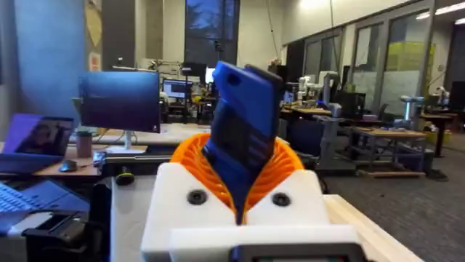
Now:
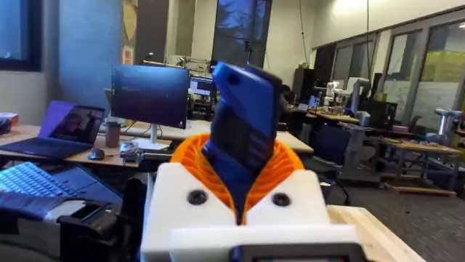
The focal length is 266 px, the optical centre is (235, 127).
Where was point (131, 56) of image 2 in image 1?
[99, 62]
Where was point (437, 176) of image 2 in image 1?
[407, 159]
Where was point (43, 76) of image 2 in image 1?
[3, 89]
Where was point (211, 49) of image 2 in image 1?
[182, 50]
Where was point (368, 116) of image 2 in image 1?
[340, 107]
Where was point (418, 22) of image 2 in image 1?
[379, 15]
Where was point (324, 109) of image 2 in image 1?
[298, 103]
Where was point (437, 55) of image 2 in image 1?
[399, 46]
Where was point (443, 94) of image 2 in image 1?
[407, 82]
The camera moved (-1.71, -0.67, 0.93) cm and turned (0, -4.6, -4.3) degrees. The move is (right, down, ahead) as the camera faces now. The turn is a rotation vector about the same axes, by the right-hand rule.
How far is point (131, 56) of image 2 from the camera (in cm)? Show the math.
In image 1: (99, 62)
Lens distortion: small
With the camera's turn undone = (99, 62) rotated by (0, 4.6, 4.3) degrees = (130, 55)
Disparity in x = 130 - 131 = -1 px, too small to triangulate
Depth: about 353.1 cm
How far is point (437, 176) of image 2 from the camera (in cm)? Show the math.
In image 1: (407, 159)
Lens distortion: small
With the camera's turn undone = (407, 159) rotated by (0, 4.6, 4.3) degrees = (436, 175)
Disparity in x = 436 - 437 = -1 px, too small to triangulate
Depth: about 380.4 cm
